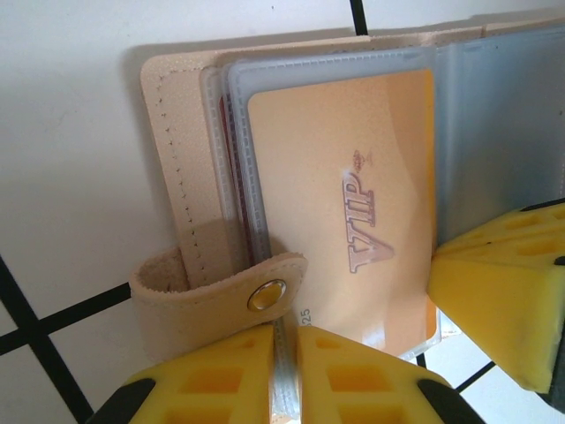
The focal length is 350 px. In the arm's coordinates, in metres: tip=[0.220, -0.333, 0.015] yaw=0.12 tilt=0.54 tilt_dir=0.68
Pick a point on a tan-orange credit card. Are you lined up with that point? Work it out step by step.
Tan-orange credit card: pixel (344, 147)
Going straight down, the gripper lands at: (286, 341)
Gap right in the image ~ 0.014 m
Gap up in the image ~ 0.051 m
Image right, in the arm's axes = (cos(yaw), sin(yaw)) = (cos(0.12), sin(0.12)) = (0.993, 0.120)
Image up, in the arm's axes = (-sin(yaw), cos(yaw)) = (-0.120, 0.993)
Move = gap right * image right + gap up * image up = 0.014 * (0.993, 0.120) + 0.051 * (-0.120, 0.993) = (0.008, 0.052) m
Target = tip + move = (0.220, -0.333) + (0.008, 0.052) = (0.228, -0.281) m
Distance to move = sqrt(0.008**2 + 0.052**2) = 0.053 m
Lined up (within 0.02 m)? 0.053 >= 0.02, so no
